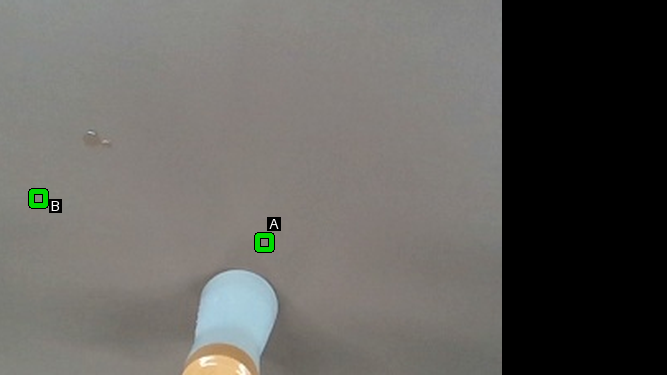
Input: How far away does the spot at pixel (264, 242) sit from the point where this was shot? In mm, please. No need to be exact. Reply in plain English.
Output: About 572 mm from the camera.
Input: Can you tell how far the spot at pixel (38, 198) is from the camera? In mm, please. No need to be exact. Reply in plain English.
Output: Around 578 mm.
